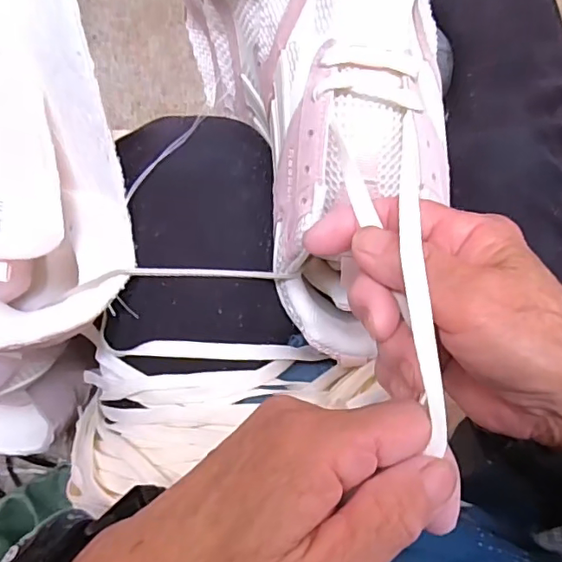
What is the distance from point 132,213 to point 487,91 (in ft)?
0.705

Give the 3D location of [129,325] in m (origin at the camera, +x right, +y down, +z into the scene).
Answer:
(-0.081, 0.025, 0.302)

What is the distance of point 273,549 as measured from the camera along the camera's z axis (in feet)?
0.461

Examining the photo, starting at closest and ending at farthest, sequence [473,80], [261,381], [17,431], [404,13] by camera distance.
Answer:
[404,13], [261,381], [473,80], [17,431]

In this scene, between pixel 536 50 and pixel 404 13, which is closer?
pixel 404 13

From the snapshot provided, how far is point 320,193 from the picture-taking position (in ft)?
0.834

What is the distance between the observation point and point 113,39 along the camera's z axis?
2.100 feet

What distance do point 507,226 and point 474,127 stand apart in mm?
116

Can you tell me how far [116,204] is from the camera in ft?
0.955

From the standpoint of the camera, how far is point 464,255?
0.202 meters

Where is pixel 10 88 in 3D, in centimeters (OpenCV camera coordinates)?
(-13.8, -9.9, 30.0)

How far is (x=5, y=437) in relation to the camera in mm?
537

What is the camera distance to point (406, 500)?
0.153m

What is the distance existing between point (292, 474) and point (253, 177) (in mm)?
190

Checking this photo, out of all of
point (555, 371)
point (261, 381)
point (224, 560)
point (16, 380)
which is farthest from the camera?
point (16, 380)

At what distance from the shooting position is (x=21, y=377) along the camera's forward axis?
390 mm

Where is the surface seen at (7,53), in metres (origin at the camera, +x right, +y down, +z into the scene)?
(-0.136, -0.114, 0.293)

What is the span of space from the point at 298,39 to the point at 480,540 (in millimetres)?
279

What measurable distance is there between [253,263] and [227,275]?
17 millimetres

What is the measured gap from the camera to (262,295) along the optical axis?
0.990ft

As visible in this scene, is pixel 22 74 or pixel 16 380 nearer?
pixel 22 74

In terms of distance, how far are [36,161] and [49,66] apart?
0.166 feet

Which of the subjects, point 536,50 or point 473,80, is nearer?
point 473,80
